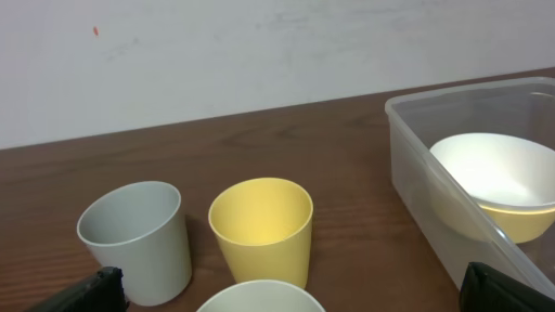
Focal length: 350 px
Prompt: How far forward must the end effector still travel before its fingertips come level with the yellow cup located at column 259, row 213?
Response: 178 millimetres

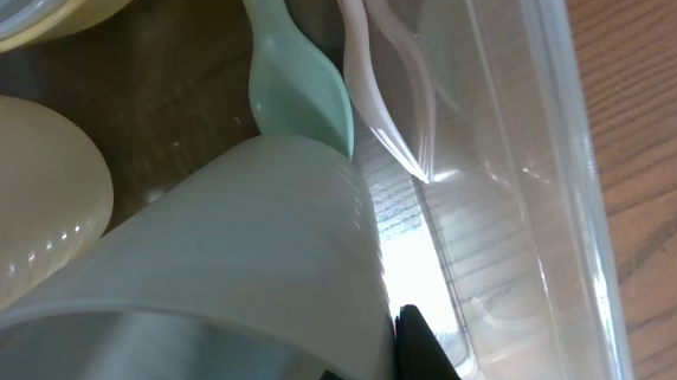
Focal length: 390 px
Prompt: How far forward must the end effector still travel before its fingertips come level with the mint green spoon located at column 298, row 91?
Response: 63 millimetres

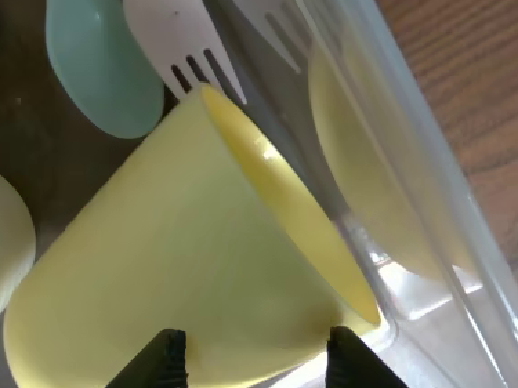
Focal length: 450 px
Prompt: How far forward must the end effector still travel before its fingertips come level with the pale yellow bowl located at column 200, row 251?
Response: 11 millimetres

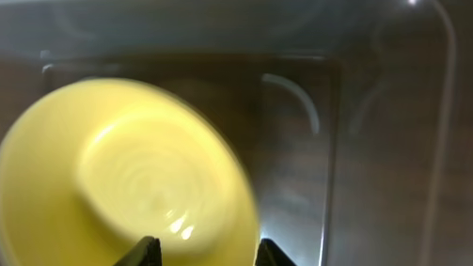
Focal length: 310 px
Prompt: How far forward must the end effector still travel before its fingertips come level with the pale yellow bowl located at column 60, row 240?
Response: 39 millimetres

